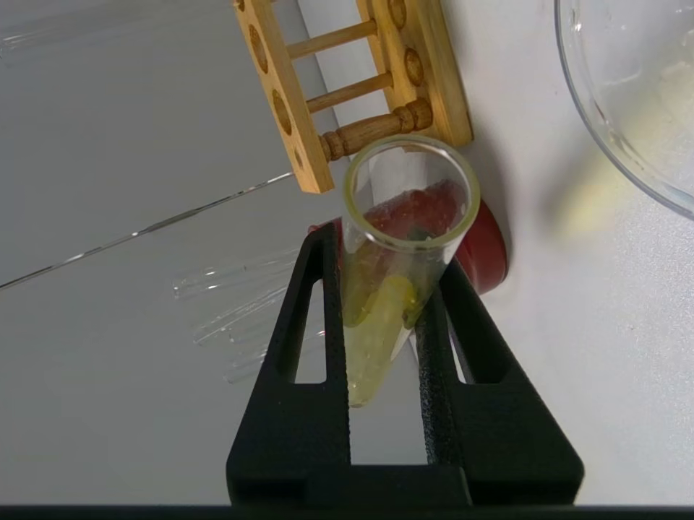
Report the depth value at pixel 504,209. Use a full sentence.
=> In camera coordinates, pixel 504,209 has a depth of 24.2 centimetres.
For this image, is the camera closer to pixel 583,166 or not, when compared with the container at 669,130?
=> no
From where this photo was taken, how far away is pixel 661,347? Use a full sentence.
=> From the lens, pixel 661,347 is about 18.2 centimetres away.
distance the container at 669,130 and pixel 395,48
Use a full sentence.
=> Going straight from the container at 669,130 to pixel 395,48 covers 14.8 centimetres.
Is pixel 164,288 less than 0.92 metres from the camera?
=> yes
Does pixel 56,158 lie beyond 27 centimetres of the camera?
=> yes
